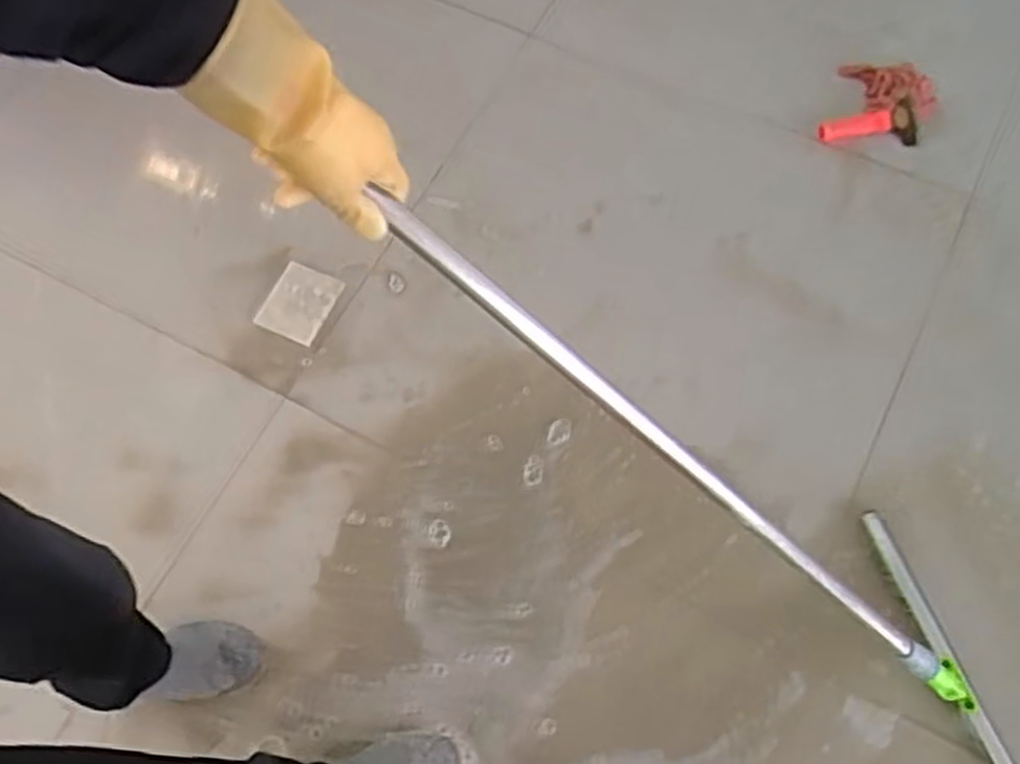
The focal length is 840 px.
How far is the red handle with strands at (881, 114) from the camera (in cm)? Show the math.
Endpoints: (817, 138), (934, 88)
Real span ≈ 23.2 cm
Span in pixels = √((934 - 817)² + (138 - 88)²) = 127 px
Depth = focal length · real span / span in pixels = 840 · 23.2 / 127 = 153.4 cm
